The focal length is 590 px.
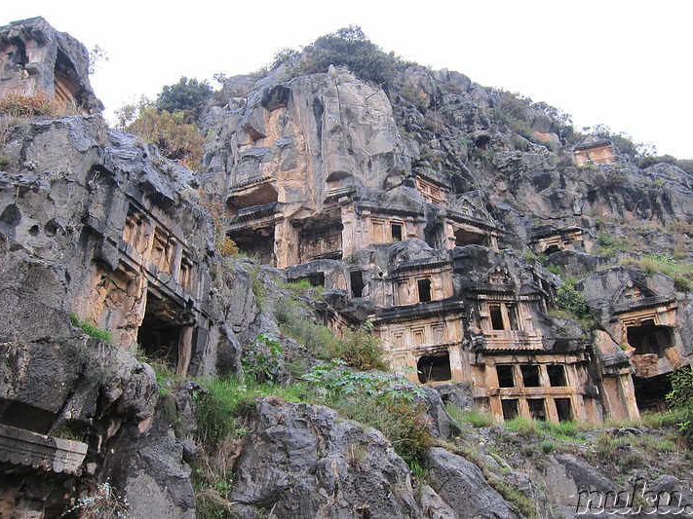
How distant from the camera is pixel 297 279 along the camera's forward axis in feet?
95.3

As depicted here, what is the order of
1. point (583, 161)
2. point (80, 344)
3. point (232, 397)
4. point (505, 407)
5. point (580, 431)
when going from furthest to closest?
point (583, 161) > point (505, 407) > point (580, 431) > point (232, 397) > point (80, 344)

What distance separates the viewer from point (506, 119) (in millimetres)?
55794

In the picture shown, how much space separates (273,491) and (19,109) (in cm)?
925

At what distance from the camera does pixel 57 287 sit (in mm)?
8090

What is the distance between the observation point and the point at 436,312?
1028 inches

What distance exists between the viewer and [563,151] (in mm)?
54841

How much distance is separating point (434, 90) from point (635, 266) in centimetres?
2974

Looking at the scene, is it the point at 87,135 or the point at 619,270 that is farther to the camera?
the point at 619,270

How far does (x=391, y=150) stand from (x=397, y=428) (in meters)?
27.2

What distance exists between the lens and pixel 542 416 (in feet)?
80.5

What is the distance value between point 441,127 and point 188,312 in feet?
126

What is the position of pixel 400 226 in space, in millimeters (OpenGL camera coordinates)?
(3181, 1962, -35051)

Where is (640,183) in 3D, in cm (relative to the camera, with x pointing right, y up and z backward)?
(2391, 617, -4755)

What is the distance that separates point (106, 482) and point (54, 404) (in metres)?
1.39

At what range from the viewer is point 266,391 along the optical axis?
11.6 metres

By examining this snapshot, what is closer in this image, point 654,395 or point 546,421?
point 546,421

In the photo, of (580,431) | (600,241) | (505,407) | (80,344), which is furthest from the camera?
(600,241)

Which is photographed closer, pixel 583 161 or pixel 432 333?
pixel 432 333

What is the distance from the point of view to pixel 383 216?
34.5 meters

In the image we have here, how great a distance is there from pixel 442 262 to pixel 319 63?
71.6 feet

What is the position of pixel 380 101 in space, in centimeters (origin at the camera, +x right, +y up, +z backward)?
(228, 1051, -3945)

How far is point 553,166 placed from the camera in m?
46.0
